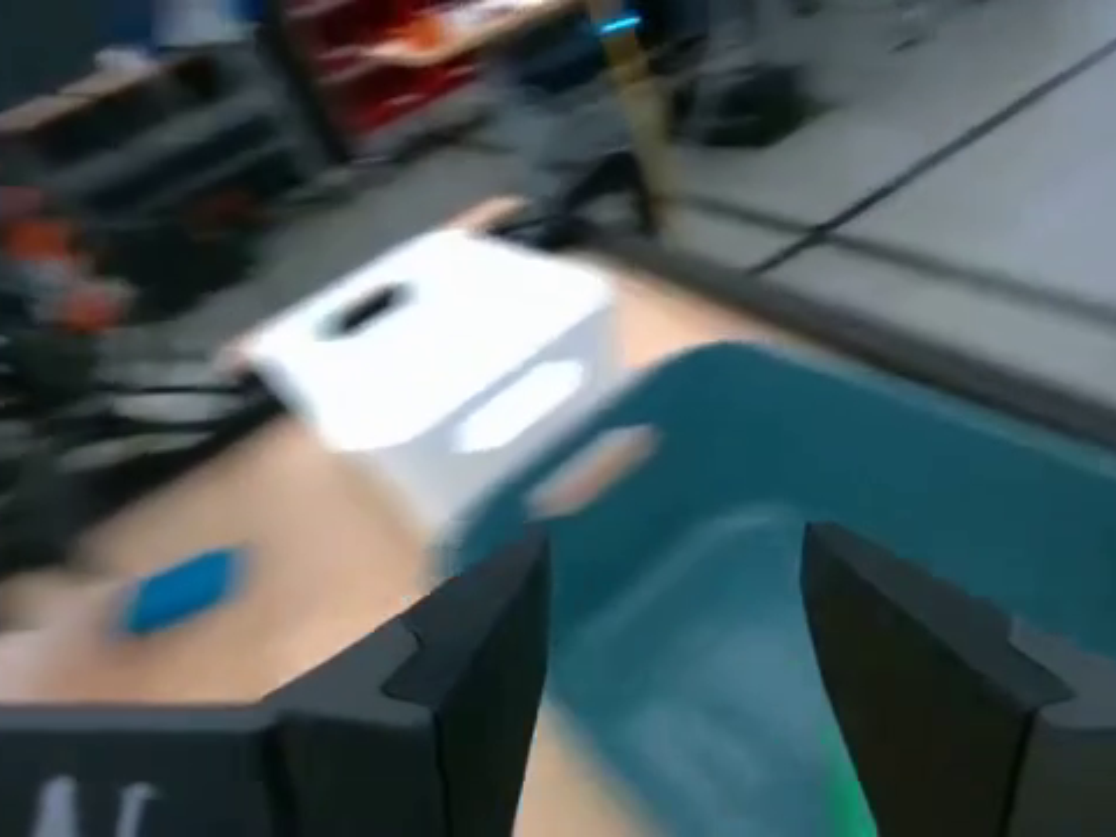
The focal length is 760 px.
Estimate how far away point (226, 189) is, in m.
3.36
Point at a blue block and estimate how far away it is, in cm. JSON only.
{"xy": [182, 591], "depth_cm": 38.8}
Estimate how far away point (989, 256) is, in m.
1.79
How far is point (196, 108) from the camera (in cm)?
318.9
